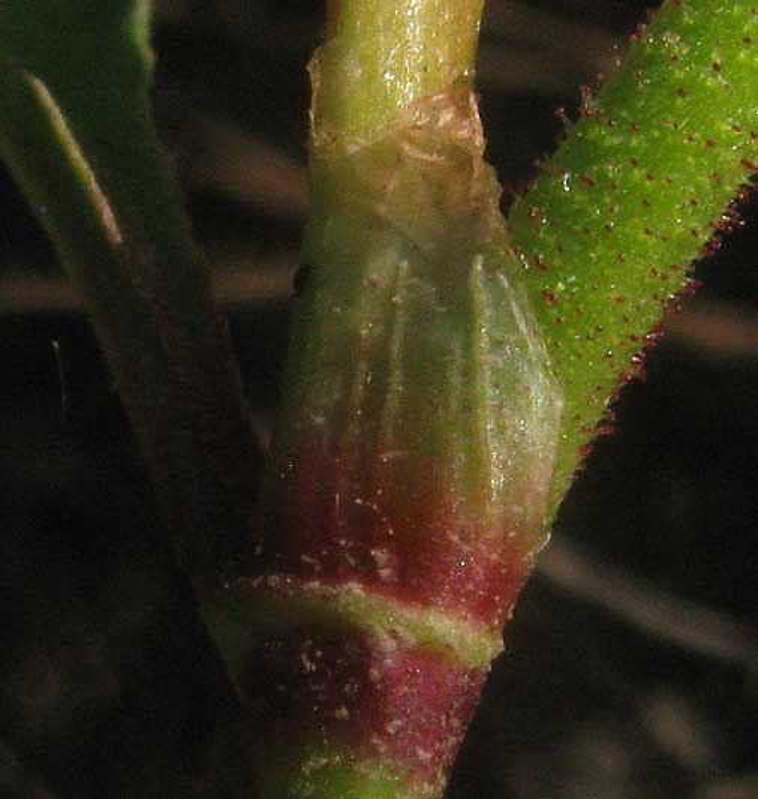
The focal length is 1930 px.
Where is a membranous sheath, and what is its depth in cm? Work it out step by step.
Pixel: (400, 463)
Edge pixels: (364, 787), (436, 98)
Size in the image = √((436 − 364)² + (787 − 98)²) = 693 px
Real size ≈ 1.4 cm
Depth = focal length × real size ÷ size in the image = 1930 × 1.4 ÷ 693 = 3.9 cm
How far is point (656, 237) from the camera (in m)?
0.041
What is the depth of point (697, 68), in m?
0.041
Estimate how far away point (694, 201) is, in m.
0.041
